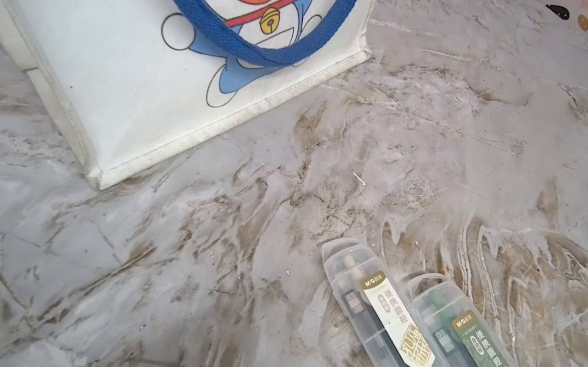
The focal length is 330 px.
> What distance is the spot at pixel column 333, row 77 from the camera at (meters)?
0.382 meters
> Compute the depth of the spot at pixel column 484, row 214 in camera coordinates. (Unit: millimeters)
302 millimeters
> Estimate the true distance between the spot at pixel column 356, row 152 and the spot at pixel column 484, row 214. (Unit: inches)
5.3 inches
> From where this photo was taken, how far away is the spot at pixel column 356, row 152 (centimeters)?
32.8 centimeters
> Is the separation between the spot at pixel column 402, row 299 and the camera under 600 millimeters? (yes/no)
yes
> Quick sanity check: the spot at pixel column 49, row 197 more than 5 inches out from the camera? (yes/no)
yes
